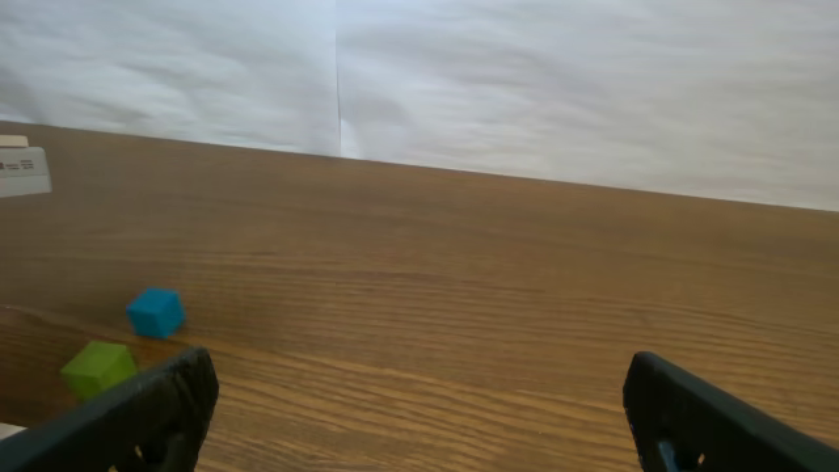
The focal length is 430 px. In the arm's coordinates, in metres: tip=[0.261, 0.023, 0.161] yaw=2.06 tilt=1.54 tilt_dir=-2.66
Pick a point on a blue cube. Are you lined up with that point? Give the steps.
Blue cube: pixel (155, 312)
Going straight down, the gripper lands: below the image
Error right in the image ~ -0.194 m
Error up in the image ~ 0.176 m
Image right, in the arm's axes = (cos(yaw), sin(yaw)) = (cos(2.06), sin(2.06)) = (-0.470, 0.883)
Image up, in the arm's axes = (-sin(yaw), cos(yaw)) = (-0.883, -0.470)
Move = error right * image right + error up * image up = -0.194 * (-0.470, 0.883) + 0.176 * (-0.883, -0.470) = (-0.064, -0.254) m
Target = tip + move = (0.261, 0.023) + (-0.064, -0.254) = (0.197, -0.231) m
Length of the move = sqrt((-0.064)**2 + (-0.254)**2) = 0.262 m
Lined up (within 0.02 m)? 0.262 >= 0.02, so no
